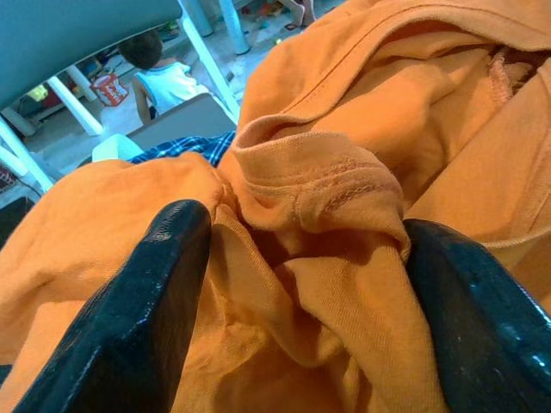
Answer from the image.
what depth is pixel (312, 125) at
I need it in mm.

140 millimeters

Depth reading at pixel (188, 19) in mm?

718 millimeters

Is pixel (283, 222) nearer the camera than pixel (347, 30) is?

yes

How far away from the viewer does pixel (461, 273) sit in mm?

67 millimeters

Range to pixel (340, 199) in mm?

81 millimeters

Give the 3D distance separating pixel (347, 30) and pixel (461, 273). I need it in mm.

130 millimeters

